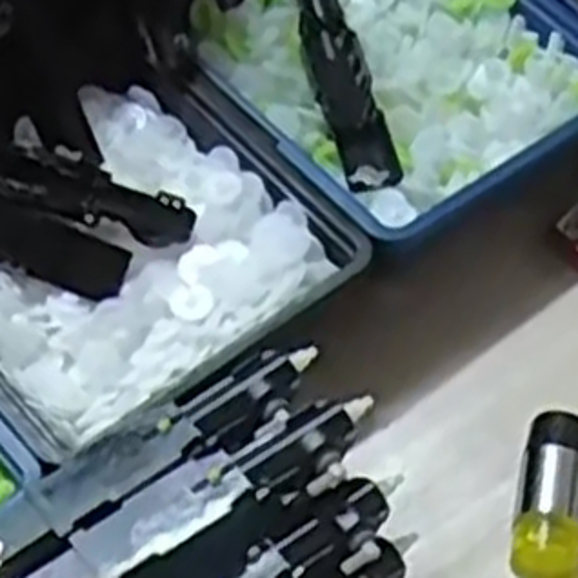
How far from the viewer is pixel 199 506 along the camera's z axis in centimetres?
37.1

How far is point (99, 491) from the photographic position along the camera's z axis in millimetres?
378

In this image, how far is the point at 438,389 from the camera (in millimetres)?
495

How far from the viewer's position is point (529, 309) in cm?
51.4

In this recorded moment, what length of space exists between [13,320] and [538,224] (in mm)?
223

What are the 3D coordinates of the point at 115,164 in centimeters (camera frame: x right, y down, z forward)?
(-6.8, -4.8, 49.5)

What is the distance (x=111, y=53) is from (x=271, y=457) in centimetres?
20.7

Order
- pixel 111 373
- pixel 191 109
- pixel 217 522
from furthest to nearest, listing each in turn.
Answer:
pixel 191 109 > pixel 111 373 > pixel 217 522

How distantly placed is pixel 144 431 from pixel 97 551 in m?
0.04

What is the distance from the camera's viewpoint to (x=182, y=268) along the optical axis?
47.2 cm

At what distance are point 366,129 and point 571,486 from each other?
0.545ft

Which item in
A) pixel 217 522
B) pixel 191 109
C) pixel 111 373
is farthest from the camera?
pixel 191 109

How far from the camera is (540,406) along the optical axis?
1.572ft

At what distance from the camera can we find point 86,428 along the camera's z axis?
17.10 inches

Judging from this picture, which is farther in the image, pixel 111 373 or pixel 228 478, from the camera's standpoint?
pixel 111 373

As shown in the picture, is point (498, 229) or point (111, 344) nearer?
point (111, 344)

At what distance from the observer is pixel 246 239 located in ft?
1.56

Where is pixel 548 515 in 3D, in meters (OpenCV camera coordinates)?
(0.088, 0.077, 0.421)

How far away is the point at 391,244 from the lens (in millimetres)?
465

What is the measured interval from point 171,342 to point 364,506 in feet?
0.32

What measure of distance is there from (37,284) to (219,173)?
0.266 ft

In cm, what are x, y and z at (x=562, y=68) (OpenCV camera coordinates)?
(11.3, -9.1, 52.4)
